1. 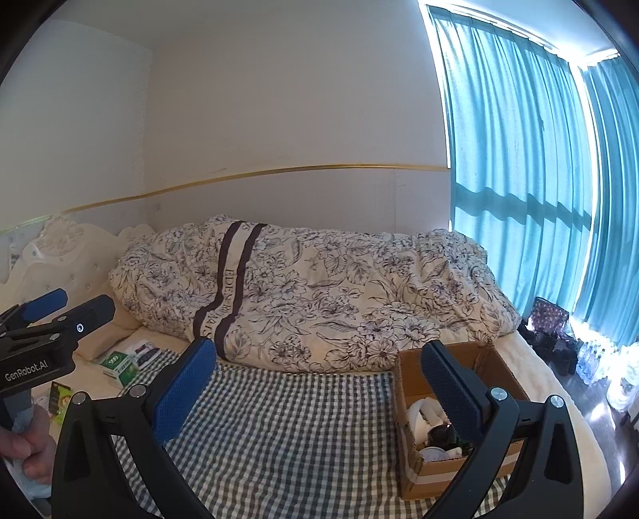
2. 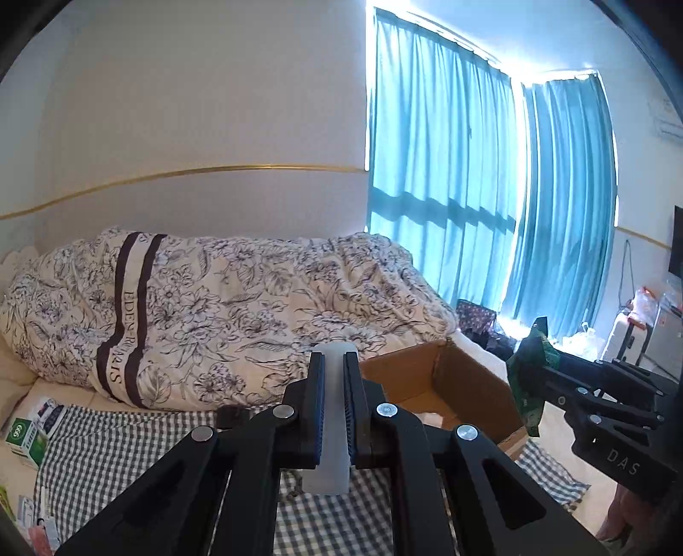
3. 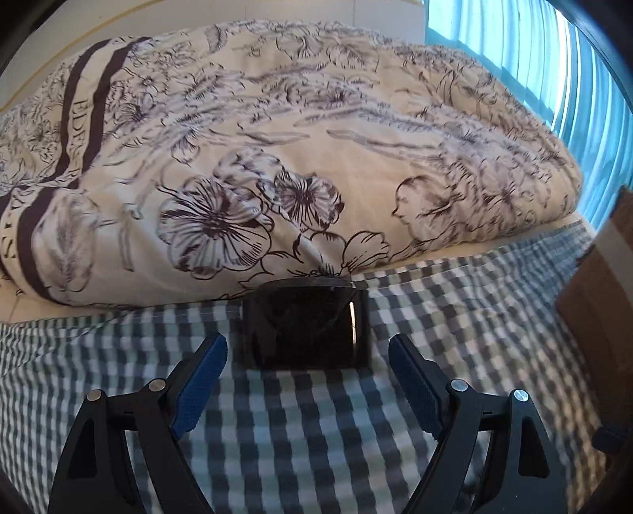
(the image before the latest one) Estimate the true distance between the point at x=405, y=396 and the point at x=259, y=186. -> ~1.092 m.
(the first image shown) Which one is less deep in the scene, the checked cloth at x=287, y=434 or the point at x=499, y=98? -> The checked cloth at x=287, y=434.
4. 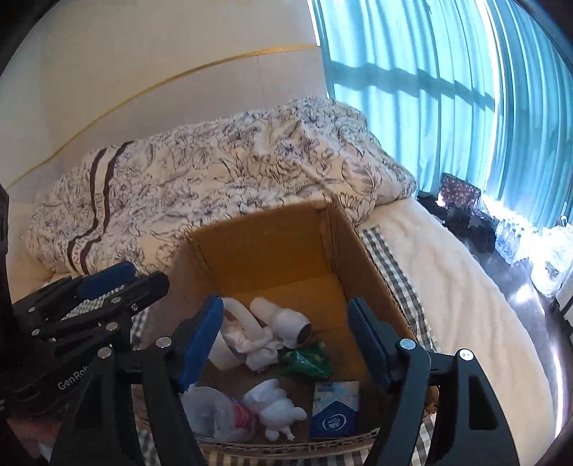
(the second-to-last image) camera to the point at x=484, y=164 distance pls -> ~0.176 m.
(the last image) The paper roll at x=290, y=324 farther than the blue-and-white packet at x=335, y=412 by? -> ~0.088 m.
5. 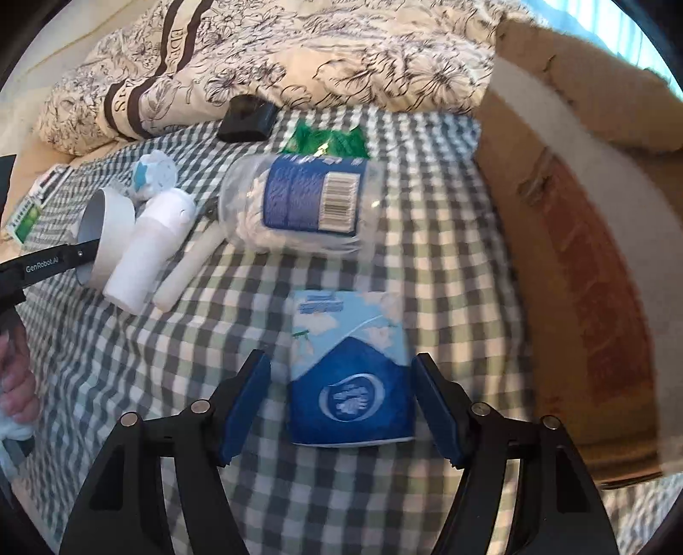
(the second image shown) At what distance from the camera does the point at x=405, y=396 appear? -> ~0.546 m.
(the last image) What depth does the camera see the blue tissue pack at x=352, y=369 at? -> ~0.108 m.
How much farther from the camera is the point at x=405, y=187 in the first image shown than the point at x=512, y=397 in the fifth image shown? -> 1.128 m.
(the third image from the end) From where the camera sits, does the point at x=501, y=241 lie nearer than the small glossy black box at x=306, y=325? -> No.
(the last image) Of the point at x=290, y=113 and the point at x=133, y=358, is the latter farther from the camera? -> No.
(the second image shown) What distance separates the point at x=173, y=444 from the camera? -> ~0.402 m.
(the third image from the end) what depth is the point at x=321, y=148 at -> ~0.162 m.
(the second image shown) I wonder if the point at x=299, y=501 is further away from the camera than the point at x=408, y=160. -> No.
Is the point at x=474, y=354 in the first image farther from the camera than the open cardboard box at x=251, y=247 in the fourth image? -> Yes.
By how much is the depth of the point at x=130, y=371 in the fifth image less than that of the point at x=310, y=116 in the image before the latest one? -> 0.452 m.
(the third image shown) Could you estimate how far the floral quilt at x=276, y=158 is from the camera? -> ~0.159 m.
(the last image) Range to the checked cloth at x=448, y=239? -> ~0.167 m.
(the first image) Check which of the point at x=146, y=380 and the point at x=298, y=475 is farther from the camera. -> The point at x=146, y=380.
